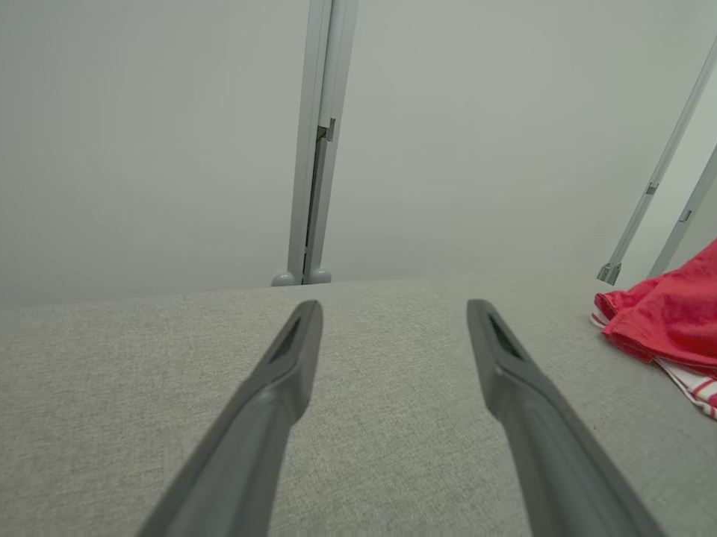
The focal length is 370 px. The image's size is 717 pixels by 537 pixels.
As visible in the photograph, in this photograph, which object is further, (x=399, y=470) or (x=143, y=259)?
(x=143, y=259)

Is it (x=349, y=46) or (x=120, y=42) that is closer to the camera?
(x=120, y=42)

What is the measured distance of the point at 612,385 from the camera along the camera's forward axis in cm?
28.1

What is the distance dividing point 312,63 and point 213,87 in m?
0.140

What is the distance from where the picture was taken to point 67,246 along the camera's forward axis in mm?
491

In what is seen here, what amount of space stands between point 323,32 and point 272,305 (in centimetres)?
40.2

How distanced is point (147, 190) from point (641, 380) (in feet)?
1.953

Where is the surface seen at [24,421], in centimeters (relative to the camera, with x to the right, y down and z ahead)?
(-17.2, 7.9, 20.2)

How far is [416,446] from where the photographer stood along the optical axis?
8.06 inches

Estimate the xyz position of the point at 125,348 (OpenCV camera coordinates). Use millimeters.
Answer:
(-156, 54, 264)

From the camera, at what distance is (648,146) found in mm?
881

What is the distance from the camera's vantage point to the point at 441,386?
252 mm

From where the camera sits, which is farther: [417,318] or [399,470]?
[417,318]

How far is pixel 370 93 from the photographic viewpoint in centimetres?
57.9

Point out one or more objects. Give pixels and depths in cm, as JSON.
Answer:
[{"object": "upright post", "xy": [317, 142], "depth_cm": 58.7}, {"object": "garment", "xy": [702, 321], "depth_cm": 31.4}]

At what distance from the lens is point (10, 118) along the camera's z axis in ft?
1.343

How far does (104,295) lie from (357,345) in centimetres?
42.9

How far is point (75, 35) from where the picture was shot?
400 millimetres
